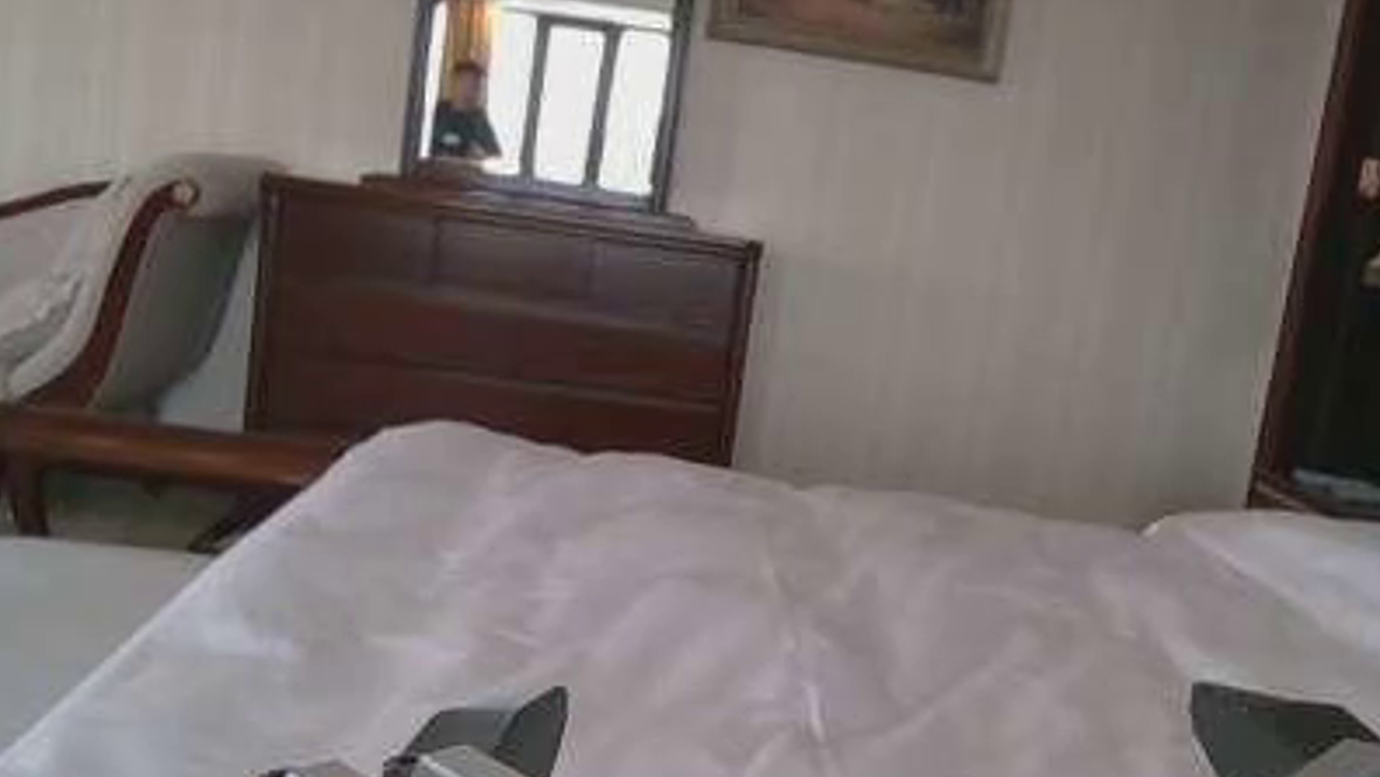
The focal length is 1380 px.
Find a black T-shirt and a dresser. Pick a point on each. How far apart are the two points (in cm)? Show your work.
Black T-shirt: pixel (465, 134), depth ≈ 361.4 cm
Dresser: pixel (534, 318), depth ≈ 329.9 cm
Difference in the image plane ≈ 56.3 cm
Depth difference = 361.4 − 329.9 = 31.5 cm
Total distance = √(difference in the image plane² + depth difference²) = √(56.3² + 31.5²) = 64.5 cm
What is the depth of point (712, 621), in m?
1.170
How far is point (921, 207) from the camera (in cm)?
381.9
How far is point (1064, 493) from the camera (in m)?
3.987
